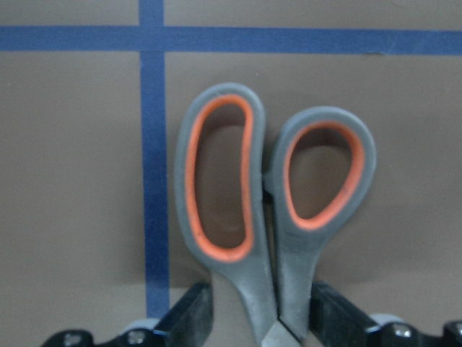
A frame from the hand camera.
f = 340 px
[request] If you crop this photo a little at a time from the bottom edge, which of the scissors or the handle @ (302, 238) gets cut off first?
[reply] the scissors
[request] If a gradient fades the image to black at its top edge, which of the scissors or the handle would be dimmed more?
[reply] the handle
